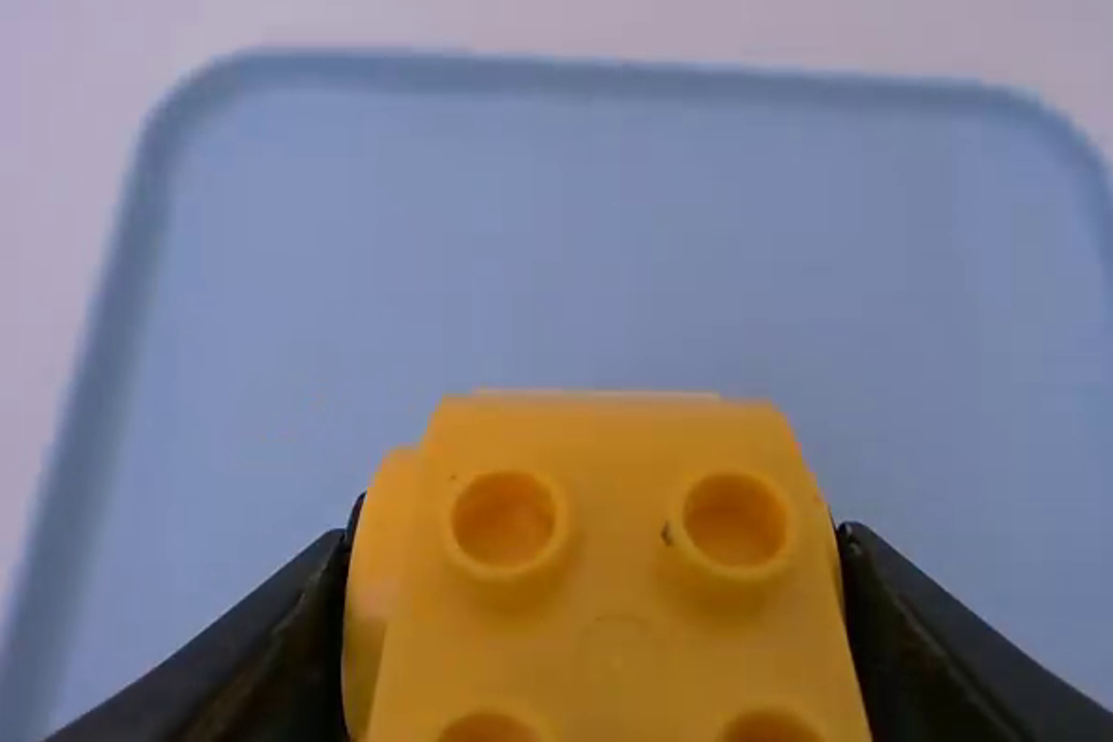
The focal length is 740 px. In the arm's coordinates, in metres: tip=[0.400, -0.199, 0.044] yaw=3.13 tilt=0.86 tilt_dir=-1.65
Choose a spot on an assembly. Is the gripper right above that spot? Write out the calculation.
Assembly: at (615, 576)
Where the gripper would land: (599, 570)
Error right in the image ≈ 0.000 m
Error up in the image ≈ -0.002 m
Image right, in the arm's axes = (cos(yaw), sin(yaw)) = (cos(3.13), sin(3.13)) = (-1.000, 0.012)
Image up, in the arm's axes = (-sin(yaw), cos(yaw)) = (-0.012, -1.000)
Move = error right · image right + error up · image up = 0.000 · (-1.000, 0.012) + (-0.002) · (-0.012, -1.000) = (0.000, 0.002) m
Target = tip + move = (0.400, -0.199) + (0.000, 0.002) = (0.400, -0.197) m
Distance to move = √(0.000² + 0.002²) = 0.002 m
Lined up (within 0.02 m)? 0.002 < 0.02, so yes
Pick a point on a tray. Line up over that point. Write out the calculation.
Tray: at (611, 237)
Where the gripper would land: (599, 570)
Error right in the image ≈ 0.010 m
Error up in the image ≈ 0.091 m
Image right, in the arm's axes = (cos(yaw), sin(yaw)) = (cos(3.13), sin(3.13)) = (-1.000, 0.012)
Image up, in the arm's axes = (-sin(yaw), cos(yaw)) = (-0.012, -1.000)
Move = error right · image right + error up · image up = 0.010 · (-1.000, 0.012) + 0.091 · (-0.012, -1.000) = (-0.011, -0.091) m
Target = tip + move = (0.400, -0.199) + (-0.011, -0.091) = (0.389, -0.290) m
Distance to move = √((-0.011)² + (-0.091)²) = 0.092 m
Lined up before the move (within 0.02 m)? 0.092 ≥ 0.02, so no
